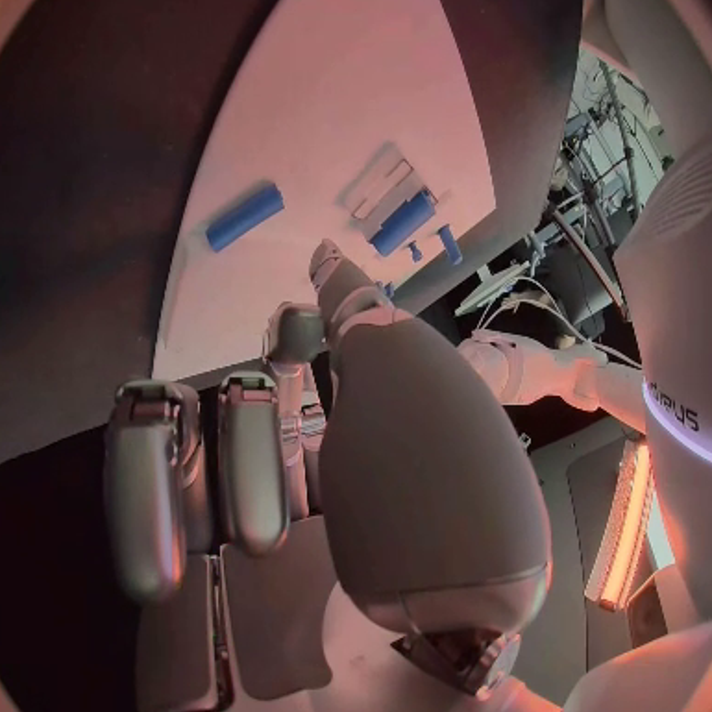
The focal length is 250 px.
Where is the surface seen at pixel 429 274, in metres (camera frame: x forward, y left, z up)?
(0.509, -0.158, 0.139)

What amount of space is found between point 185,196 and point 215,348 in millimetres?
191

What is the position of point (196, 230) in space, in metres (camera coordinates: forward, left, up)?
(0.126, 0.096, 0.062)

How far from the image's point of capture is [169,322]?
0.178 meters

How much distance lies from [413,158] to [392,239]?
5.9cm

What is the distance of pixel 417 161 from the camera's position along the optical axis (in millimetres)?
177

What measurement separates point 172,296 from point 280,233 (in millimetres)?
92

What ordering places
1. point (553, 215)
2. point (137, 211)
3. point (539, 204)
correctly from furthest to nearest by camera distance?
point (553, 215) → point (539, 204) → point (137, 211)

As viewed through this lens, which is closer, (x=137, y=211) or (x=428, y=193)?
(x=137, y=211)

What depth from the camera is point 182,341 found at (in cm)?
21.2

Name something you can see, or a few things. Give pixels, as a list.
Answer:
- white casing [694, 409]

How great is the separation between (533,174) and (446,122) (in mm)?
266

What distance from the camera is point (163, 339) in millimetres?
192

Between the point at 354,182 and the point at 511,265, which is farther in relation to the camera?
the point at 511,265

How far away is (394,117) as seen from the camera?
132 millimetres

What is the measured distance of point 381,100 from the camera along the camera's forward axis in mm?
117

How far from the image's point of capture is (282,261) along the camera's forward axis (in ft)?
0.678

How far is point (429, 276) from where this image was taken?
20.72 inches
